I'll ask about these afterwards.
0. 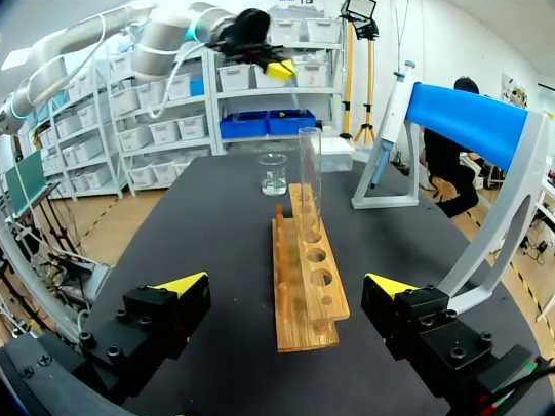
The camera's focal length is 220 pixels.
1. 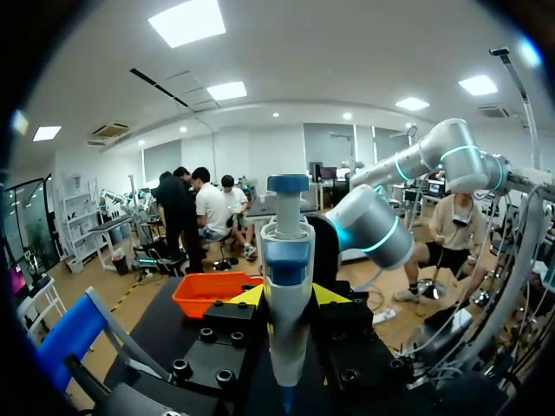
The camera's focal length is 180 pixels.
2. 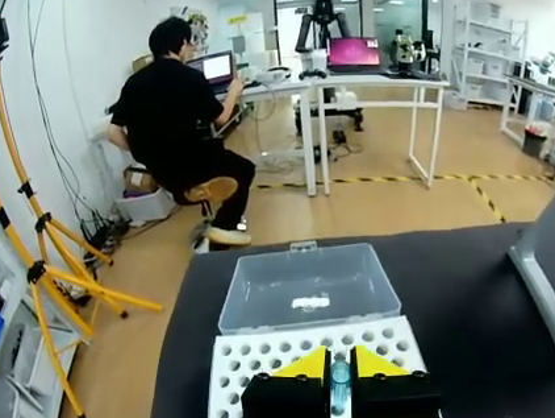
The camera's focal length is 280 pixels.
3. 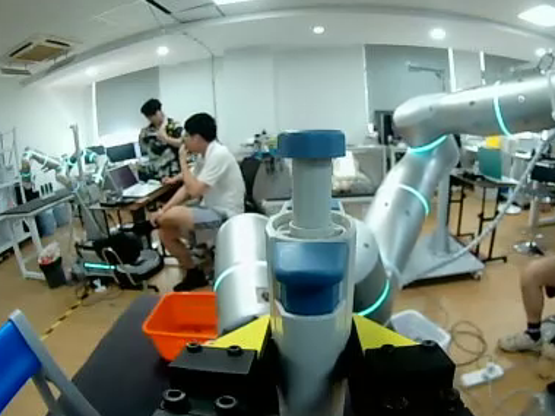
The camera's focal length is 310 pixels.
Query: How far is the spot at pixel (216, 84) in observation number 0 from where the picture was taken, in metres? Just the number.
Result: 1.64
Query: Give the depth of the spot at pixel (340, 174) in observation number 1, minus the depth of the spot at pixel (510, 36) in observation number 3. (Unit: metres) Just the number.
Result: 2.37
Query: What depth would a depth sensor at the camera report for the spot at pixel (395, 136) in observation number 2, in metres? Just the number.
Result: 2.49
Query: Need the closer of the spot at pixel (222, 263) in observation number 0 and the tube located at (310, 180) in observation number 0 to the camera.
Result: tube located at (310, 180) in observation number 0
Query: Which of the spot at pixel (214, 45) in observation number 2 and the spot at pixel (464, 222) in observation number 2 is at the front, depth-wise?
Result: spot at pixel (464, 222) in observation number 2
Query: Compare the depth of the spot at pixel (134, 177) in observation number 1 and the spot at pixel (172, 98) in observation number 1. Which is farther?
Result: spot at pixel (134, 177) in observation number 1
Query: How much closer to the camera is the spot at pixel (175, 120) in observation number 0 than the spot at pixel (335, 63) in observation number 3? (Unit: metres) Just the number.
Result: 2.99
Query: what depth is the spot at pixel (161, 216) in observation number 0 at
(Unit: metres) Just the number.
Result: 0.45
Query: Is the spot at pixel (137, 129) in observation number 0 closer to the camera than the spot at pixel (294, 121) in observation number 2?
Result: Yes.
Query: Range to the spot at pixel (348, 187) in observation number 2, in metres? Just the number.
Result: 1.86
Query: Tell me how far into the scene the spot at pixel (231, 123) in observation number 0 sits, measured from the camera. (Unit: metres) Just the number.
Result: 1.77
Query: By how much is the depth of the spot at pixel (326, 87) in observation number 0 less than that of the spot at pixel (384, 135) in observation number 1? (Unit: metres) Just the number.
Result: 3.64
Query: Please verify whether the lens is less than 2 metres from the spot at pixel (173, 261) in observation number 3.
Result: No.
